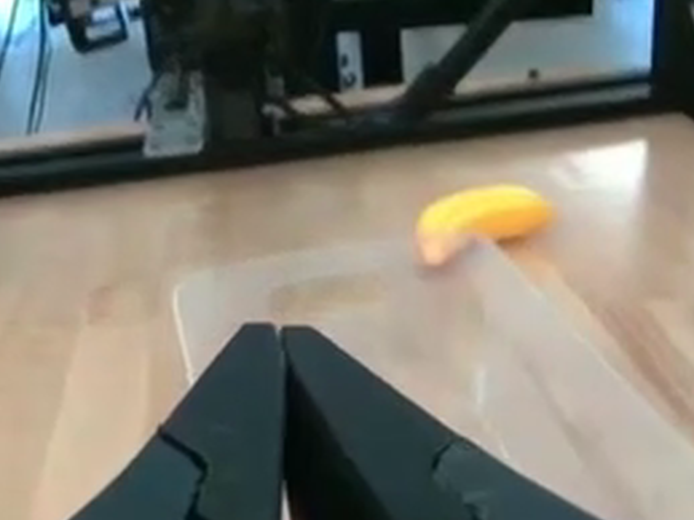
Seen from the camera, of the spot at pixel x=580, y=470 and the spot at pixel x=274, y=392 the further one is the spot at pixel x=580, y=470.
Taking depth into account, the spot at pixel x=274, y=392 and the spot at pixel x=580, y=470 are twelve inches apart.
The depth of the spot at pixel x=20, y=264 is twenty-two inches.
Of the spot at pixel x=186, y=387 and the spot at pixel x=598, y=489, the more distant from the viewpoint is the spot at pixel x=186, y=387.
